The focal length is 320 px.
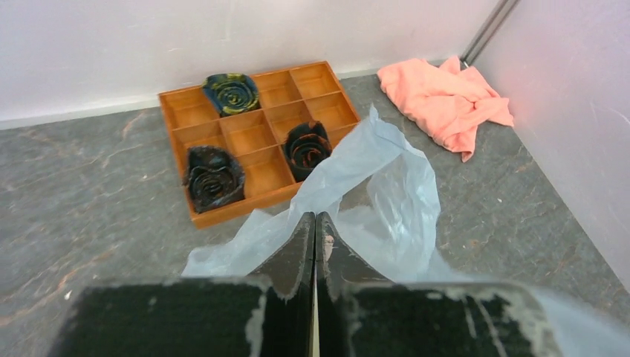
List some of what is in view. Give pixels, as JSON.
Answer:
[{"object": "bag", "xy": [386, 186]}]

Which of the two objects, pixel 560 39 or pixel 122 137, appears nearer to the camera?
pixel 122 137

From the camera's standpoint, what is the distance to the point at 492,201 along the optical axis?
2.129ft

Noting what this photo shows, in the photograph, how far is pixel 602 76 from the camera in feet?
1.963

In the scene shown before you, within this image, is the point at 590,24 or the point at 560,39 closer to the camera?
the point at 590,24

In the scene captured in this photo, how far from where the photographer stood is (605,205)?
25.18 inches

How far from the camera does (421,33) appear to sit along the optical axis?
73.7 cm

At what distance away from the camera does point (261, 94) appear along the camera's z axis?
2.179ft

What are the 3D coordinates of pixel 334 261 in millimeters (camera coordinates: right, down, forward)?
(4, 22, 88)

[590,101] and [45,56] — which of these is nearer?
[45,56]

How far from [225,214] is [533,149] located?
0.693 metres

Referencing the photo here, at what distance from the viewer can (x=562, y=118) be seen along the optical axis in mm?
683

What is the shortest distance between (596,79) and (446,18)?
0.320 metres

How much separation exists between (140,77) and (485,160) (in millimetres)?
713

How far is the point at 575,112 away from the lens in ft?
2.150

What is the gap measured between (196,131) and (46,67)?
248 millimetres

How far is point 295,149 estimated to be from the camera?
0.571 metres

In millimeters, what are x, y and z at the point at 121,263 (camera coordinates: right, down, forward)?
(-303, 128, 485)
